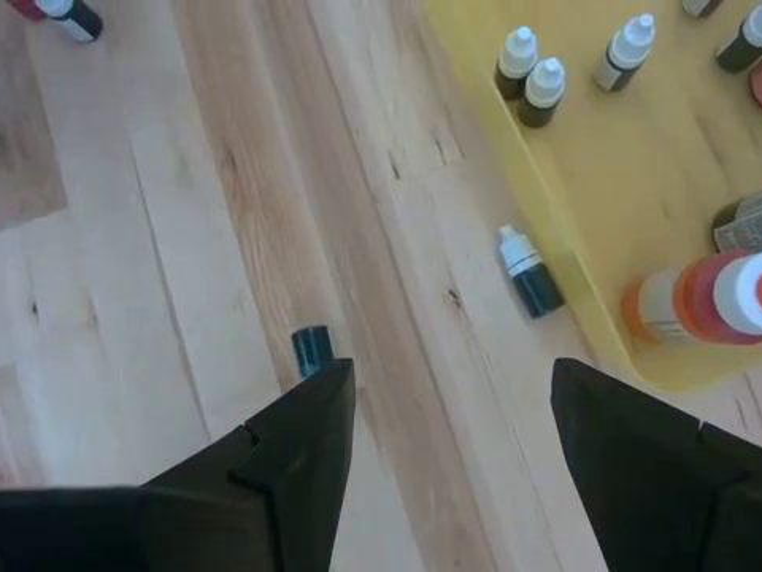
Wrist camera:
| lateral correction for the orange bottle seen at <721, 299> | right by 98 millimeters |
| side shift to align with the small dark bottle seen at <532, 274> | right by 51 millimeters |
| forward distance from the jaw tips along the approach axis to the small dark bottle seen at <532, 274> | 142 millimeters |
| end effector approach offset of the orange bottle seen at <721, 299> | 68 millimeters |
